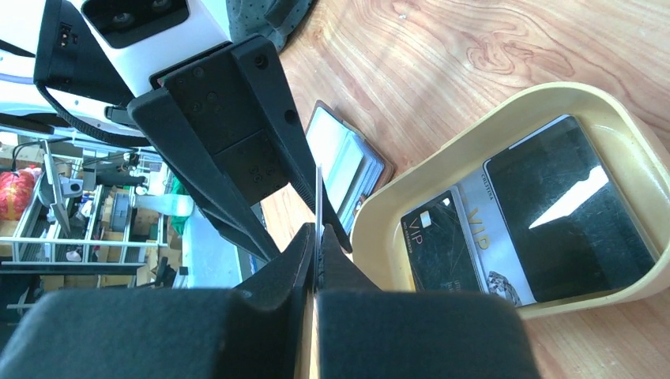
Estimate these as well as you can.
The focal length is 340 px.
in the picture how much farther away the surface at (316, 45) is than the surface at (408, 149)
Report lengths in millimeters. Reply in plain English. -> The surface at (316, 45) sits deeper in the scene than the surface at (408, 149), by 184 millimeters.
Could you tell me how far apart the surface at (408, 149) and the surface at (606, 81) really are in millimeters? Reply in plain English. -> The distance from the surface at (408, 149) to the surface at (606, 81) is 141 millimeters.
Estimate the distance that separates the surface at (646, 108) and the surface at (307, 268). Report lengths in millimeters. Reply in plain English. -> A straight line from the surface at (646, 108) to the surface at (307, 268) would be 179 millimeters long.
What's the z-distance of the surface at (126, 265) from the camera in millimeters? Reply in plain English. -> In camera coordinates, the surface at (126, 265) has a depth of 4196 millimeters.
